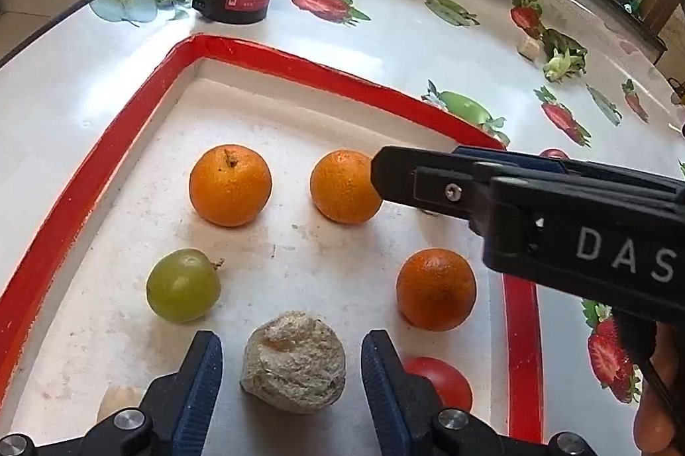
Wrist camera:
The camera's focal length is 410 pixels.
Q: For my lab report, what is the width of the green grape-like fruit in mm? Reply in plain English.
A: I'd say 25mm.
